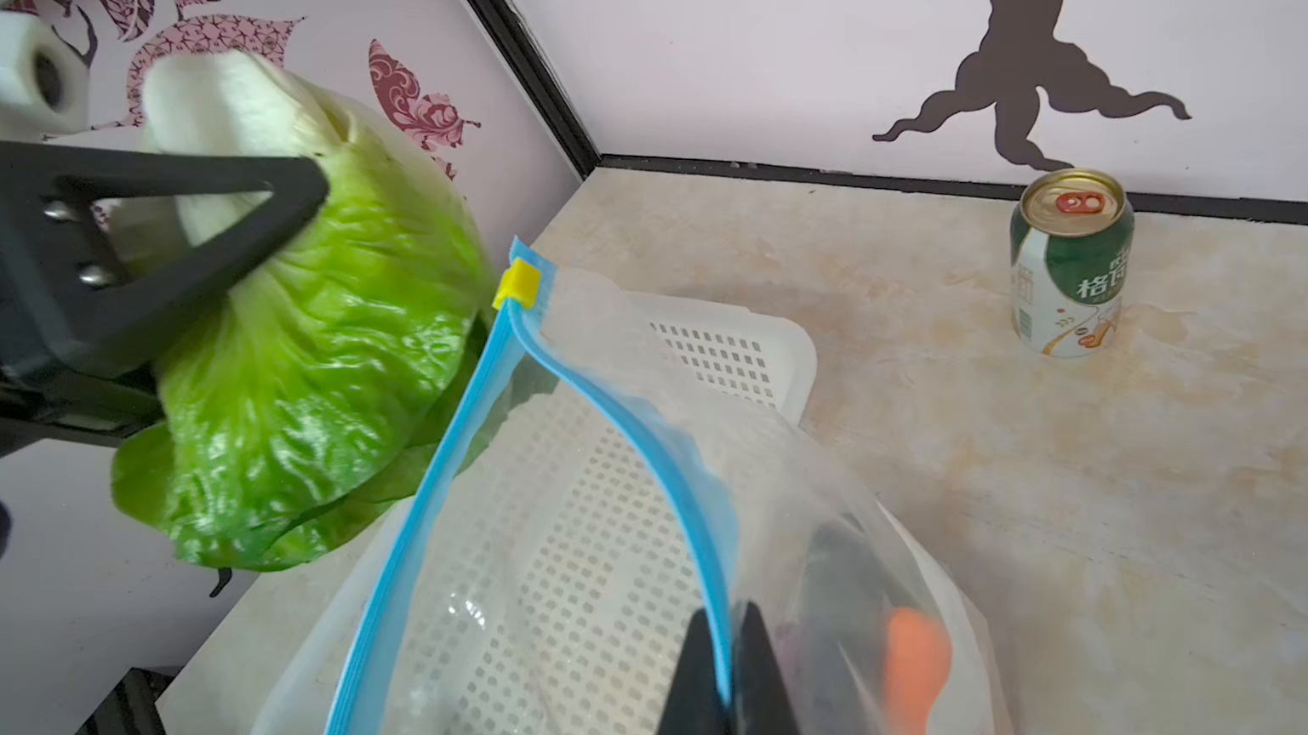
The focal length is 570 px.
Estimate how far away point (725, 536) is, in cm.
9.5
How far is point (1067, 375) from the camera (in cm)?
39.4
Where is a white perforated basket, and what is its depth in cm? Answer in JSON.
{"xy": [728, 328], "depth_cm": 40.2}
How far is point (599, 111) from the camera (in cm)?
78.8
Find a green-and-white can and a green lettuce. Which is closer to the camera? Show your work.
Green-and-white can: at (1070, 267), depth ≈ 33.7 cm
Green lettuce: at (321, 362), depth ≈ 18.0 cm
Compare the depths: 18.0 < 33.7
Closer to the camera: green lettuce
